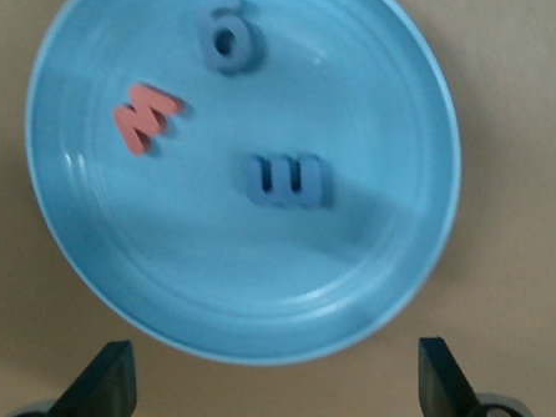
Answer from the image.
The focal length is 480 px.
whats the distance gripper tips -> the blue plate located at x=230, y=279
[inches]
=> 3.5 inches
